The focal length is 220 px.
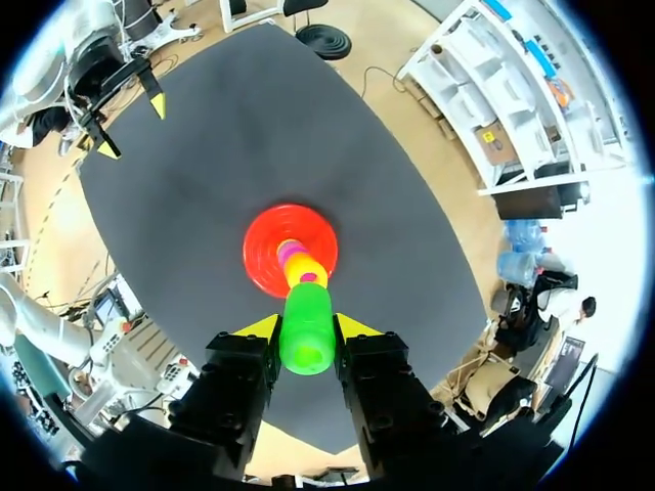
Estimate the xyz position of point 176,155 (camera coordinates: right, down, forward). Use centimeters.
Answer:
(-28.2, -16.9, 35.3)

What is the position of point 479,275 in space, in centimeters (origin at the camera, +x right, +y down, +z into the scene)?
(133.7, 30.1, 137.3)

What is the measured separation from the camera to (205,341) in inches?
14.75

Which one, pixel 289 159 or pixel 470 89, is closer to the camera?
pixel 289 159

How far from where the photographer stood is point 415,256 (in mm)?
439

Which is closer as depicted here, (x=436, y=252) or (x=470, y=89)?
(x=436, y=252)

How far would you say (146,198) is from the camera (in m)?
0.345

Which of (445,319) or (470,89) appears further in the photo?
(470,89)

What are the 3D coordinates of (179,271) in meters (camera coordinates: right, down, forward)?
(-0.267, 0.065, 0.364)

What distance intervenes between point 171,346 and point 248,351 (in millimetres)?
723

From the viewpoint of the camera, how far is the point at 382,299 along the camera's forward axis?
430mm

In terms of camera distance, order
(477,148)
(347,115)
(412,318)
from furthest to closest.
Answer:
(477,148) > (412,318) > (347,115)

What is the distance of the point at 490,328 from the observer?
1.361 metres

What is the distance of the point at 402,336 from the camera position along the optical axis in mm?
442

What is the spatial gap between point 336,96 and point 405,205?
28.4cm

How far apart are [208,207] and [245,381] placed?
364 mm

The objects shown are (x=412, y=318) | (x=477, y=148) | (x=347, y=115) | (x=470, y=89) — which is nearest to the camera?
(x=347, y=115)

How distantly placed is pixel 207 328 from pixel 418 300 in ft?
1.519

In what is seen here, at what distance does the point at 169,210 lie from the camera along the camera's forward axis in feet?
1.169

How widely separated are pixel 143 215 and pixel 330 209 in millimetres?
389

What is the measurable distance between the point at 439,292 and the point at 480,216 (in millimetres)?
1385

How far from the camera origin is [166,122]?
13.44 inches

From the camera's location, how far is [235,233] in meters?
0.381
